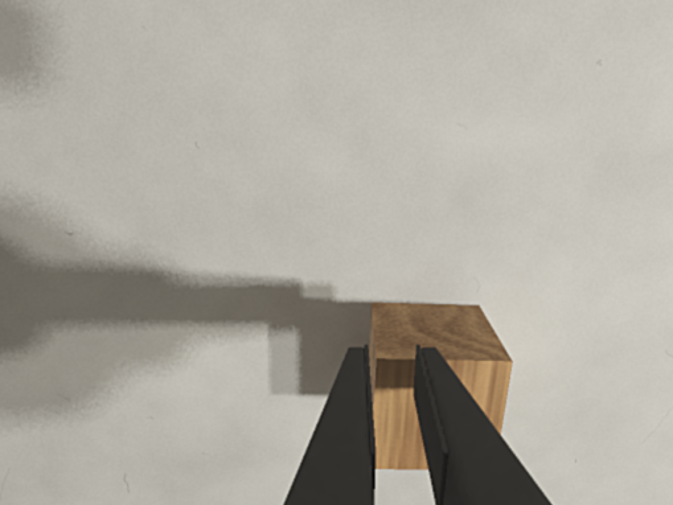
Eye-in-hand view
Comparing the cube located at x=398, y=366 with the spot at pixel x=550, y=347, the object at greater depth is the spot at pixel x=550, y=347.
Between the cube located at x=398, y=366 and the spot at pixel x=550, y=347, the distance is 0.07m.
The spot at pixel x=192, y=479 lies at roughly 0.19m from the camera.
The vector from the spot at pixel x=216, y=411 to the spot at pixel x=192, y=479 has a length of 0.03m.
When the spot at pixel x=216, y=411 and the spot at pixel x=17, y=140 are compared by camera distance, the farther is the spot at pixel x=216, y=411.
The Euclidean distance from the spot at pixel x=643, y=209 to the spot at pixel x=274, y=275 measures 0.12m.
